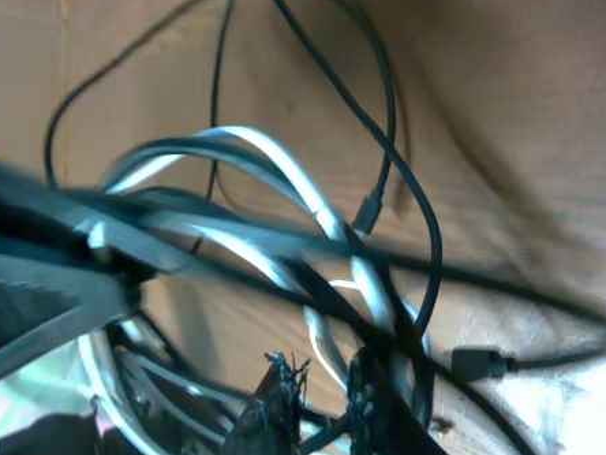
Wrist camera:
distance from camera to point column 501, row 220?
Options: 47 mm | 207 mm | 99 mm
207 mm
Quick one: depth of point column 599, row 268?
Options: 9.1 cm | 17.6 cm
17.6 cm
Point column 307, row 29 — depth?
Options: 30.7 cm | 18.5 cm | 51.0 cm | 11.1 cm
30.7 cm
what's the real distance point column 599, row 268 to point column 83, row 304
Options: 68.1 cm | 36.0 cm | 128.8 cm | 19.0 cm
19.0 cm
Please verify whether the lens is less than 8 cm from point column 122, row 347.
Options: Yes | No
No
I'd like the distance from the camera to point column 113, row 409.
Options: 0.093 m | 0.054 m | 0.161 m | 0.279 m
0.161 m
